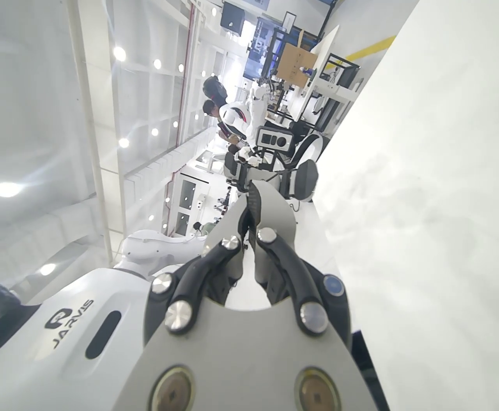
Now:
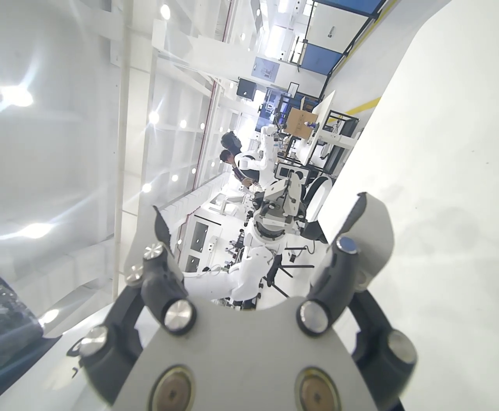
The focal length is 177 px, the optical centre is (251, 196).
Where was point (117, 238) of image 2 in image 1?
[100, 197]
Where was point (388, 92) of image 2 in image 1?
[405, 28]
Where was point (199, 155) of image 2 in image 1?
[180, 105]
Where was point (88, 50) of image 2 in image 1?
out of view
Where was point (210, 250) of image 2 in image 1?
[199, 207]
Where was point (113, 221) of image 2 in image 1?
[92, 179]
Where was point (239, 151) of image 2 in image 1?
[224, 103]
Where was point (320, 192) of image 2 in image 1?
[310, 151]
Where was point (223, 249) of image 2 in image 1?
[212, 206]
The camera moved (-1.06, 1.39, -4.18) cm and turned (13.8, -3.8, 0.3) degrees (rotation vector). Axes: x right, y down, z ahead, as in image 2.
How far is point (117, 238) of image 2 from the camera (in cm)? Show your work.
Same point in image 1: (100, 197)
Lens distortion: small
With the camera's turn undone = (100, 197) rotated by (-13.8, 3.8, -0.3) degrees = (115, 240)
Shift in x = 115 − 117 = -2 px, too small to triangulate
Estimated depth ≈ 375.7 cm
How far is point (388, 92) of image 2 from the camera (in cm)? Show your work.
Same point in image 1: (405, 28)
Lens distortion: small
With the camera's turn undone = (405, 28) rotated by (-13.8, 3.8, -0.3) degrees = (397, 88)
Shift in x = 397 − 388 = 9 px, too small to triangulate
Estimated depth ≈ 47.7 cm
